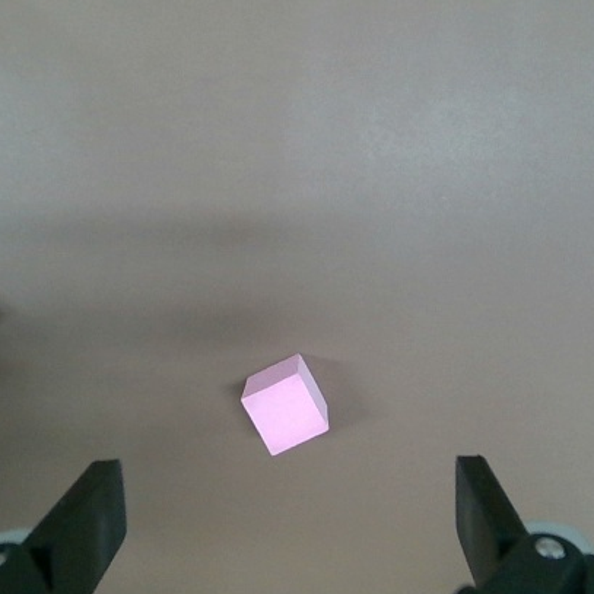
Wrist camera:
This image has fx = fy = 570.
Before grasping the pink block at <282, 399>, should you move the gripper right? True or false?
false
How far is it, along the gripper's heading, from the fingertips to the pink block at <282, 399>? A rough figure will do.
around 34 cm
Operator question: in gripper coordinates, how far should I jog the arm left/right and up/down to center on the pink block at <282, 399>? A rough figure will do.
left by 3 cm, down by 11 cm
